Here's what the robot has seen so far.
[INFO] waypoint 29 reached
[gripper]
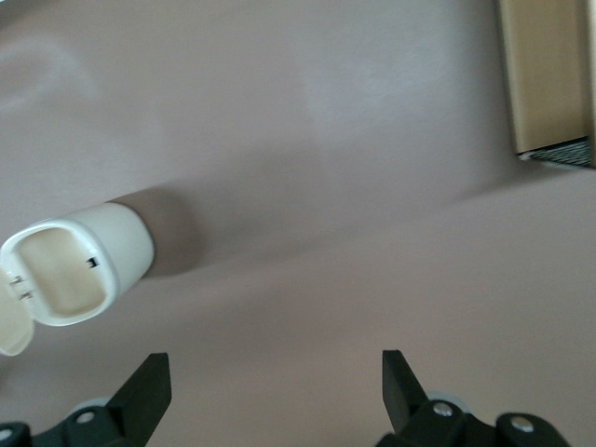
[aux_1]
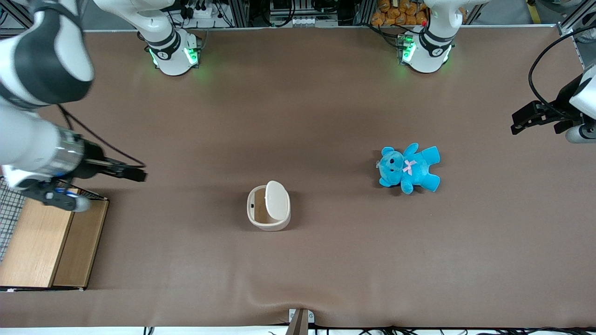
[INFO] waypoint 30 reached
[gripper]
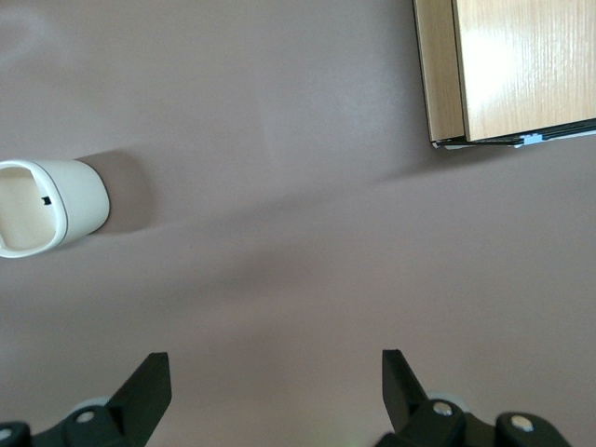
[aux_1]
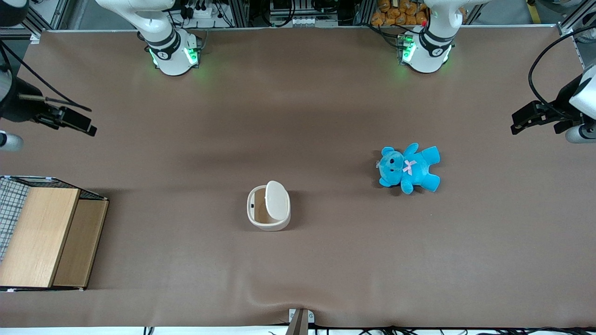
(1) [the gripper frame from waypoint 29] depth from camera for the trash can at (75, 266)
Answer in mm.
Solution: 470 mm
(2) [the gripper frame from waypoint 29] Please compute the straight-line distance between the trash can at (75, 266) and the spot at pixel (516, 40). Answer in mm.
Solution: 625 mm
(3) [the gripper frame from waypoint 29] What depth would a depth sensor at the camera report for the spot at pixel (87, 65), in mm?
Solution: 485 mm
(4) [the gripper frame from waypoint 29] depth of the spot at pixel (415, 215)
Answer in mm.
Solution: 515 mm
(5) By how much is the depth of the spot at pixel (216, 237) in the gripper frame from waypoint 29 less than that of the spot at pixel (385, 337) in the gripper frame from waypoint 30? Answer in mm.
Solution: 89 mm
